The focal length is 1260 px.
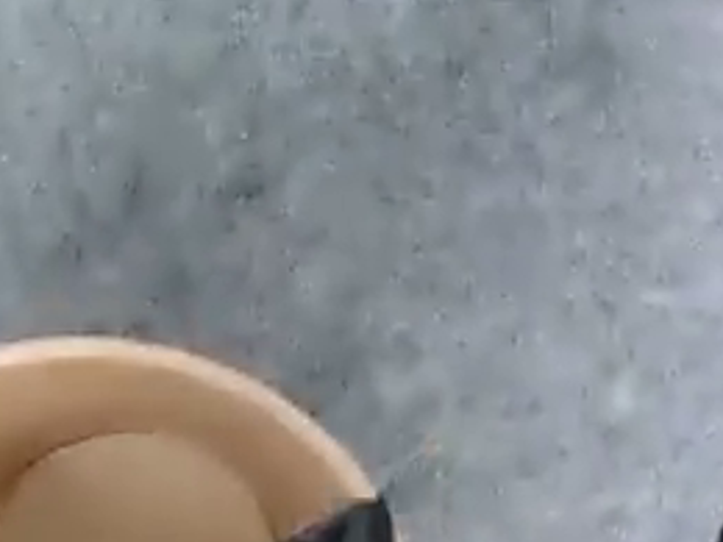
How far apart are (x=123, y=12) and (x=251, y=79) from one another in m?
0.024

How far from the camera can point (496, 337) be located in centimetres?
22.9

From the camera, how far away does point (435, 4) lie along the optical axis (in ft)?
0.757

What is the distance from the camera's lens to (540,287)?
0.230 m

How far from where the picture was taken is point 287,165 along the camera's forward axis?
0.742 feet

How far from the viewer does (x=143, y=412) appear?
7.83 inches

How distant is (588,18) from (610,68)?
0.010m

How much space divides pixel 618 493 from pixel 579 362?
0.083 feet

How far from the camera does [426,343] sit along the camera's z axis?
227mm

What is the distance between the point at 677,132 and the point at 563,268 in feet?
0.111

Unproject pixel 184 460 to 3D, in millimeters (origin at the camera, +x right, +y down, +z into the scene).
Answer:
(-30, 33, 219)

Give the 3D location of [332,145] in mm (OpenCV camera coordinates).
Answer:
(-5, -22, 227)

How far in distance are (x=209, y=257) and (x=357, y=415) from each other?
3.8 centimetres

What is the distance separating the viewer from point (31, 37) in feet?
0.732

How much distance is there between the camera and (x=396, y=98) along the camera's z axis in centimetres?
22.9

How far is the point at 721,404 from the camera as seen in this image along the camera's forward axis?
0.232 metres

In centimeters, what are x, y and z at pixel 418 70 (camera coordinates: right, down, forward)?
(1.0, -3.6, 23.0)

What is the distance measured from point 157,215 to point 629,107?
0.088 metres
